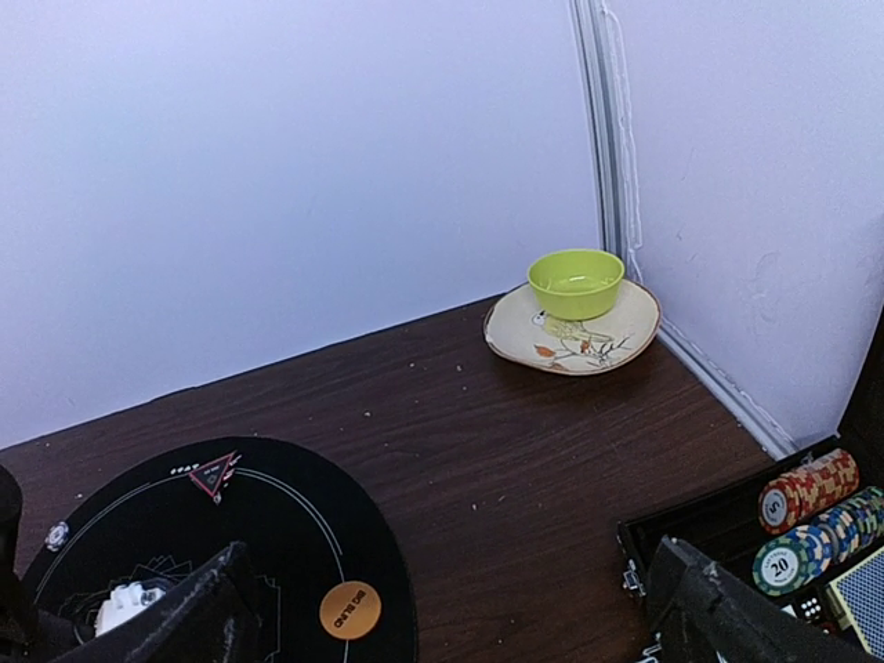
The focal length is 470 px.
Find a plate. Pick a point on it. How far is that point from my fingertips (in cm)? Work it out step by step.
Where the fingertips would meet: at (456, 578), depth ≈ 9.2 cm
Plate: at (522, 334), depth ≈ 52.7 cm
Ahead = object depth - fingertip depth = 52.7 - 9.2 = 43.5 cm
Right of the fingertips ≈ 8.2 cm
Down from the fingertips ≈ -4.6 cm
Total distance = √(ahead² + right² + down²) = √(43.5² + 8.2² + (-4.6)²) = 44.5 cm
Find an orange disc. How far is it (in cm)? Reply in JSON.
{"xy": [351, 607], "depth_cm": 29.8}
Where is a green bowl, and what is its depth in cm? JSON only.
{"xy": [590, 272], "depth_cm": 55.3}
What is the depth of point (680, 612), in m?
0.078
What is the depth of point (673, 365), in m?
0.446
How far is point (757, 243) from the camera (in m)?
0.370
